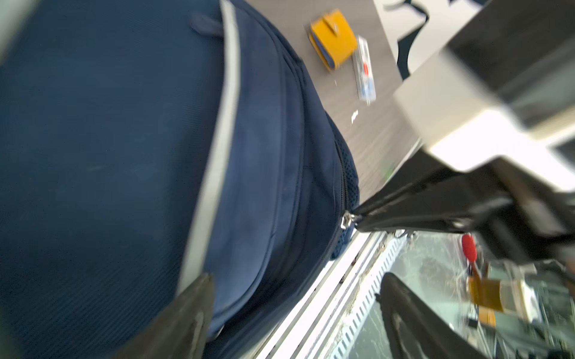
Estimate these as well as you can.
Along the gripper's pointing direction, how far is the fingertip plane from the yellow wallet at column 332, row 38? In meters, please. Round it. 0.37 m
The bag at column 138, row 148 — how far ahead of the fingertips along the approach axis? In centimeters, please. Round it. 5 cm
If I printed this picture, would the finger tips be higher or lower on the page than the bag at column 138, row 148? lower
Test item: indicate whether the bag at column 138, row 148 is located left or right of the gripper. left
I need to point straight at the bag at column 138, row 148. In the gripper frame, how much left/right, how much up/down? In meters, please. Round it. 0.09 m to the left and 0.05 m up
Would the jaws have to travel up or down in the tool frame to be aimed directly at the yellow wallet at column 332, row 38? up
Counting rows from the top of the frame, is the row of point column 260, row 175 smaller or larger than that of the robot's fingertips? smaller
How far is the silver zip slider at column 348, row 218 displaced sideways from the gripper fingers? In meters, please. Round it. 0.05 m to the right
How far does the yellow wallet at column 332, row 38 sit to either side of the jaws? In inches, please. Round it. 3 in to the right
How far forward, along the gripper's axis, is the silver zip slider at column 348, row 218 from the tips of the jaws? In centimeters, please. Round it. 7 cm
